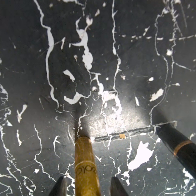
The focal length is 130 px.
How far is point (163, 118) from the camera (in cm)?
13.9
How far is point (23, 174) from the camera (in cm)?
15.1
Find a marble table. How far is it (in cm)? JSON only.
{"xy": [9, 78], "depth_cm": 10.7}
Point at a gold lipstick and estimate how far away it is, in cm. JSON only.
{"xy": [84, 158], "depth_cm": 11.1}
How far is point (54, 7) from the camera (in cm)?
9.1
